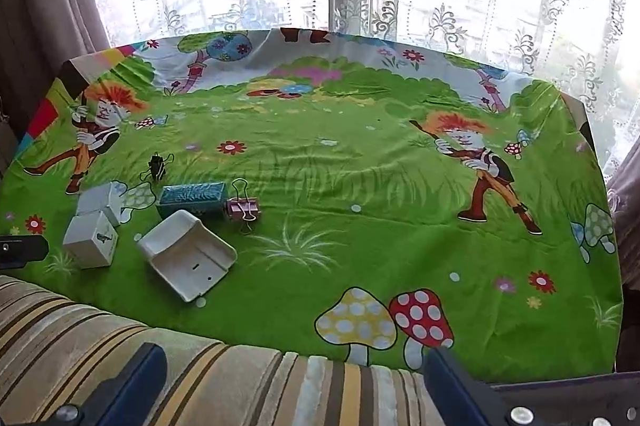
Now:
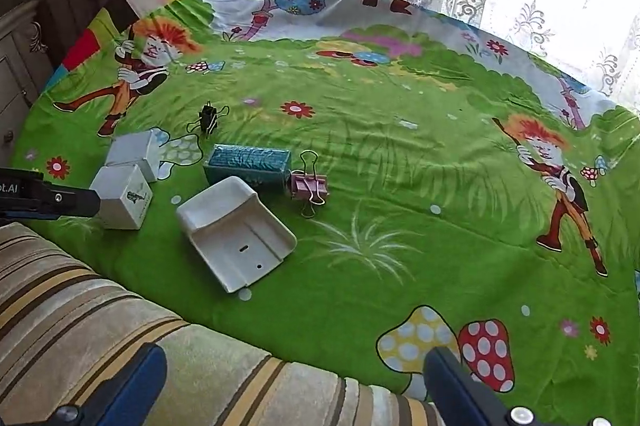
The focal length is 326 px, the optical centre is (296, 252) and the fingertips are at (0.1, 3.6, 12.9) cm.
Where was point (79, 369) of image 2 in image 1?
[66, 366]
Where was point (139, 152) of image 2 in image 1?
[102, 201]
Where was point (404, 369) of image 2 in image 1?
[342, 342]
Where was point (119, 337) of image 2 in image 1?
[97, 339]
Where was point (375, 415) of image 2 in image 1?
[307, 371]
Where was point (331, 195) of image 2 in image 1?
[263, 212]
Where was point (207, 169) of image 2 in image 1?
[159, 207]
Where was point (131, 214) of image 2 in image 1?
[102, 252]
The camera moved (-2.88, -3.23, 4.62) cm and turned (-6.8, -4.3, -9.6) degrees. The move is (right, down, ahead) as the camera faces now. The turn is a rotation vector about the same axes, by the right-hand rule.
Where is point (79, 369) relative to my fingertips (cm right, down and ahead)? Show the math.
Same point in image 1: (66, 366)
Lens distortion: too large to triangulate
Depth by eye ≈ 12.6 cm
Right of the camera ≈ -10.7 cm
Down from the camera ≈ 5.8 cm
Offset = (right, down, depth) − fingertips = (-10.7, 5.8, 12.6) − (0.1, 3.6, 12.9) = (-10.8, 2.2, -0.3) cm
If I closed now, would that point be between the fingertips? no
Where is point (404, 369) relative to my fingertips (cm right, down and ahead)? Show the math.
Same point in image 1: (342, 342)
Lens distortion: too large to triangulate
Depth by eye ≈ 20.2 cm
Right of the camera ≈ 7.3 cm
Down from the camera ≈ 8.0 cm
Offset = (right, down, depth) − fingertips = (7.3, 8.0, 20.2) − (0.1, 3.6, 12.9) = (7.2, 4.4, 7.3) cm
If I closed now, would that point be between the fingertips? no
